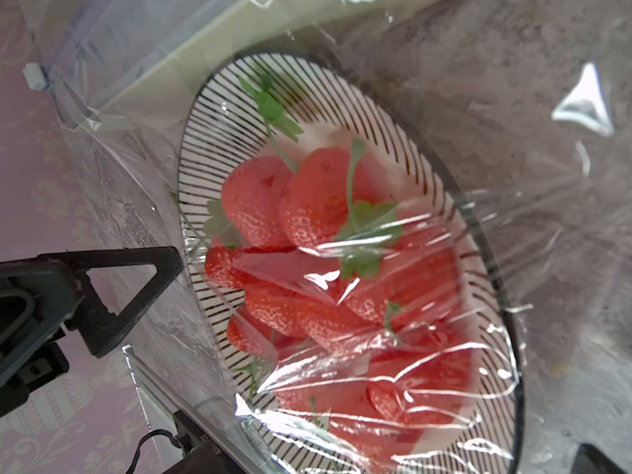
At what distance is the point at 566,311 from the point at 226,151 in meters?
0.153

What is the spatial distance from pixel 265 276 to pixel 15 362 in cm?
9.1

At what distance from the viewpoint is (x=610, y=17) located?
8.3 centimetres

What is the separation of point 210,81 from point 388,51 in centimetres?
7.3

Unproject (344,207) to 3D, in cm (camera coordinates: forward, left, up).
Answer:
(12.4, -1.1, 0.9)

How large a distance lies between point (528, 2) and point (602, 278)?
3.13 inches

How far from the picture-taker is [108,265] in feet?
0.831

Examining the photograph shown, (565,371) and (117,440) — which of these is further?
(117,440)

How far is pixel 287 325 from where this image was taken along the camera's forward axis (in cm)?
15.4

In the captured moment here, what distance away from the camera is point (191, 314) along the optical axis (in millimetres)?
386

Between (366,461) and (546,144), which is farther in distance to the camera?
(366,461)

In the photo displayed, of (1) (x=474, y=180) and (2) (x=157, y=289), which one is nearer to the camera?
(1) (x=474, y=180)

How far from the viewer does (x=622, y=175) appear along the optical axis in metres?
0.087

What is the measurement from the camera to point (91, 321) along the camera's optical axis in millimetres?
256

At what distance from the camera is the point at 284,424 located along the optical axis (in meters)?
0.174

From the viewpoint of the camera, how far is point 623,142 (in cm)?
8.5

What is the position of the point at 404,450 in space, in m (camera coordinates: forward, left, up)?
(0.129, -0.034, -0.076)

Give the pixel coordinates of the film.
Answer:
(588, 107)
